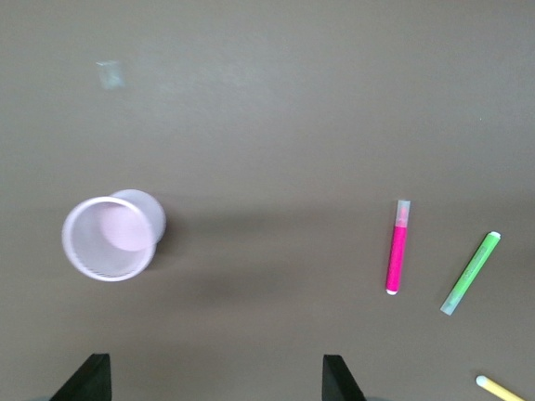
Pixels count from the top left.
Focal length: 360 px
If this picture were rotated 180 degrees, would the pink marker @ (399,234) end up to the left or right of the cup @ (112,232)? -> left
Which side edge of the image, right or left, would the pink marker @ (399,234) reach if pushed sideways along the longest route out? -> left
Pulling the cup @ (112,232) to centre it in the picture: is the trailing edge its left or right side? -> left
